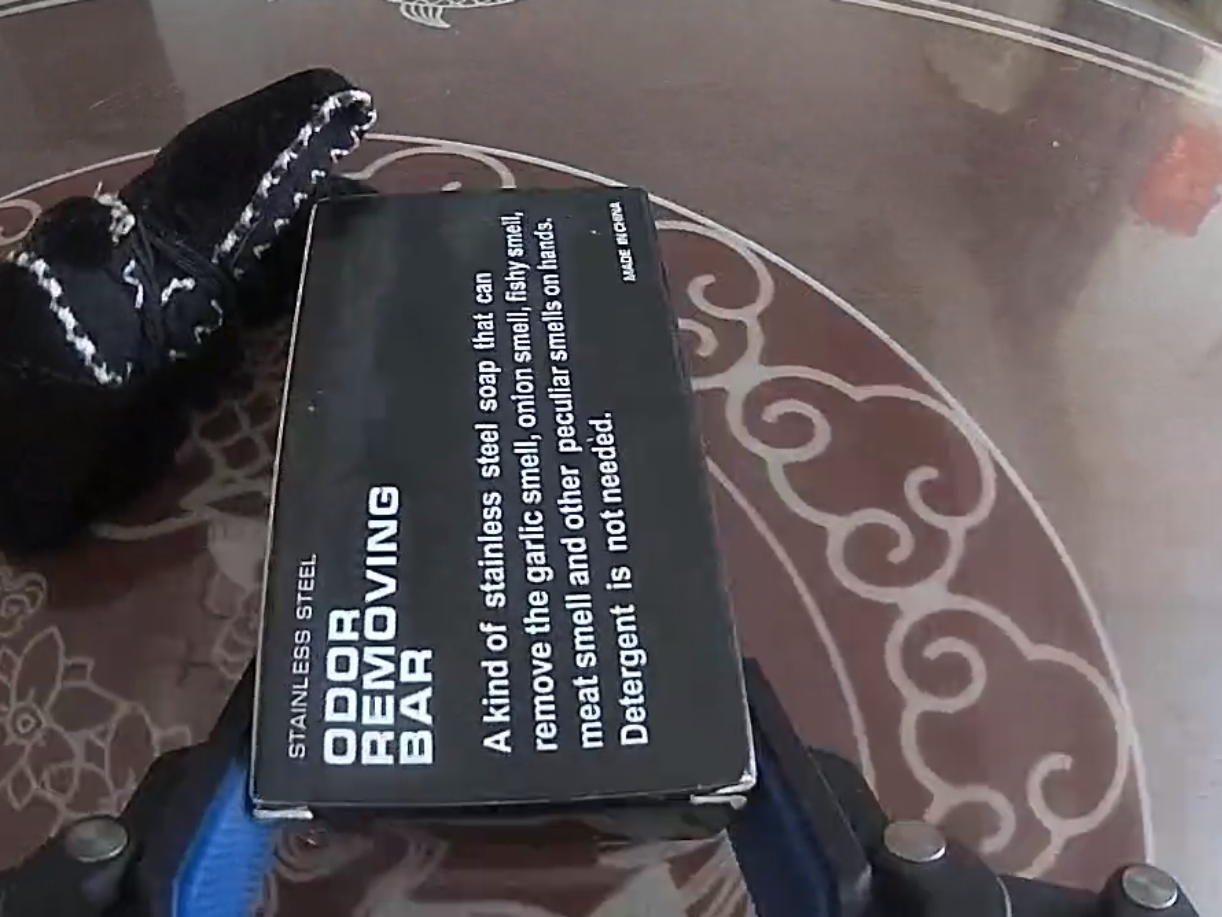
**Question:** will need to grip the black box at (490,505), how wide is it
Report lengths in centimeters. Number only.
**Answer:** 5.9

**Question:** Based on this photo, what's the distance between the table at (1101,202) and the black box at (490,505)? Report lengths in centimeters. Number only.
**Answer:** 21.7

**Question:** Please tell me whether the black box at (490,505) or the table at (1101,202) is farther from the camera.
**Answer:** table

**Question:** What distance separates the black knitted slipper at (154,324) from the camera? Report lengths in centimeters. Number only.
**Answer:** 12.8

